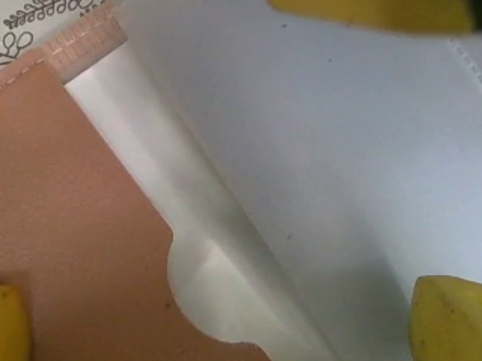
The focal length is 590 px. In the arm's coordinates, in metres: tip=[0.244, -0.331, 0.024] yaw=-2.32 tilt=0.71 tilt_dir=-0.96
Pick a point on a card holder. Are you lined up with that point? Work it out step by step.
Card holder: pixel (21, 230)
Going straight down, the gripper lands at: (207, 304)
Offset right in the image ≈ -0.032 m
Offset up in the image ≈ 0.012 m
Image right, in the arm's axes = (cos(yaw), sin(yaw)) = (cos(-2.32), sin(-2.32)) = (-0.681, -0.732)
Image up, in the arm's axes = (-sin(yaw), cos(yaw)) = (0.732, -0.681)
Move = offset right × image right + offset up × image up = -0.032 × (-0.681, -0.732) + 0.012 × (0.732, -0.681) = (0.031, 0.015) m
Goal = tip + move = (0.244, -0.331) + (0.031, 0.015) = (0.275, -0.316) m
Length of the move = √(0.031² + 0.015²) = 0.034 m
Lined up (within 0.02 m)? 0.034 ≥ 0.02, so no
